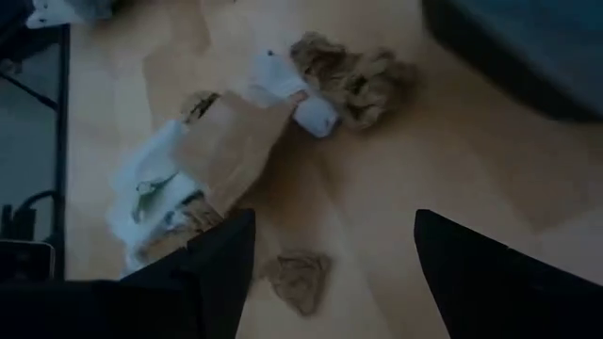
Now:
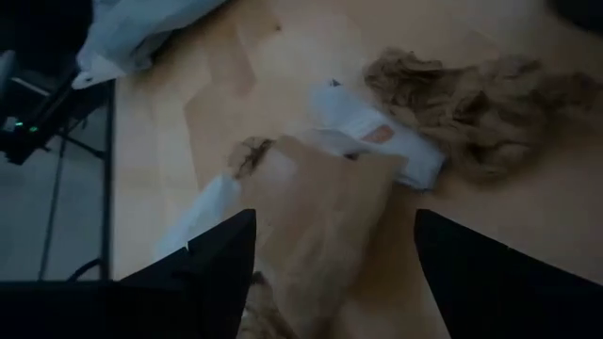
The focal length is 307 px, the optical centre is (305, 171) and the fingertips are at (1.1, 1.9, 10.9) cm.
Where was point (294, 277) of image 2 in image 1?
[222, 190]
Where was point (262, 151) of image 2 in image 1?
[210, 102]
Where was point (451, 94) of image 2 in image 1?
[349, 71]
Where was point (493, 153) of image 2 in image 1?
[365, 113]
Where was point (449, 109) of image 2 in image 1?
[343, 81]
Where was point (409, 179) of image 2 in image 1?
[313, 128]
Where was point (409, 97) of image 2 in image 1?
[319, 70]
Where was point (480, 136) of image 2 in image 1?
[357, 99]
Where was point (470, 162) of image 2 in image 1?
[349, 117]
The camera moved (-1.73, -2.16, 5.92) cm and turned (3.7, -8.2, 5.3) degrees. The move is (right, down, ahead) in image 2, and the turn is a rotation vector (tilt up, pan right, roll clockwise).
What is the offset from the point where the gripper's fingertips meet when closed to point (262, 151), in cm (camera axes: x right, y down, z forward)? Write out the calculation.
Same point in image 1: (210, 102)
Lens distortion: small
Corrected for the turn = (210, 102) rotated by (-3.7, 8.2, -5.3) degrees = (252, 131)
Parallax in y = 131 − 151 = -20 px
Pixels from centre = 131 − 171 = -40 px
Depth = (focal length × move down − pixels from centre × move ahead) / parallax = (307 × (-2.16) − (-40) × 5.92) / (-20) = (-663.12 − (-236.8)) / (-20) = -426.32 / (-20) = 21.3 cm
Right of the camera = (x − centre x) × depth / focal length = (262 − 305) × 21.3 / 307 = -3.0 cm
Down from the camera = (y − centre y) × depth / focal length = (151 − 171) × 21.3 / 307 = -1.4 cm
Offset = (right, down, depth) − fingertips = (-3.0, -1.4, 21.3) − (1.1, 1.9, 10.9) = (-4.1, -3.3, 10.4) cm
If I closed now, would that point be between the fingertips? no
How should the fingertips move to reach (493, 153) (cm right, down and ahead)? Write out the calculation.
Same point in image 1: (365, 113)
Lens distortion: small
Corrected for the turn = (365, 113) rotated by (-3.7, 8.2, -5.3) degrees = (406, 124)
Parallax in x = 406 − 493 = -87 px
Pixels from centre = 406 − 305 = 101 px
Depth = (focal length × move right − pixels from centre × move ahead) / parallax = (307 × (-1.73) − 101 × 5.92) / (-87) = (-531.11 − 597.92) / (-87) = -1129.03 / (-87) = 13.0 cm
Right of the camera = (x − centre x) × depth / focal length = (493 − 305) × 13.0 / 307 = 8.0 cm
Down from the camera = (y − centre y) × depth / focal length = (153 − 171) × 13.0 / 307 = -0.8 cm
Offset = (right, down, depth) − fingertips = (8.0, -0.8, 13.0) − (1.1, 1.9, 10.9) = (6.9, -2.7, 2.1) cm
If I closed now, would that point be between the fingertips? no
